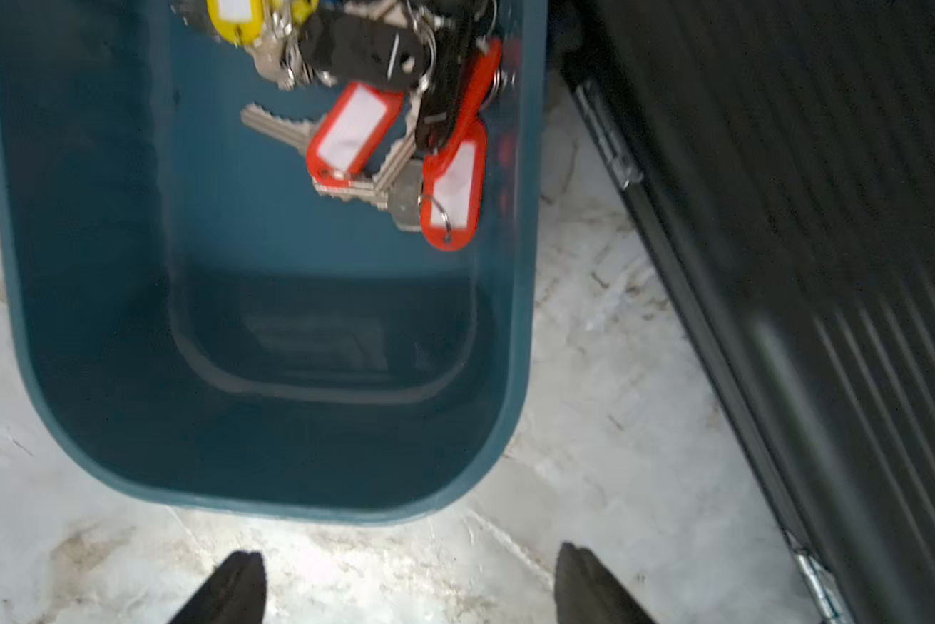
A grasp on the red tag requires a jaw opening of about 0.023 m.
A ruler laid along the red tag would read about 0.042 m.
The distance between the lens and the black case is 0.115 m.
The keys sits 0.183 m from the camera.
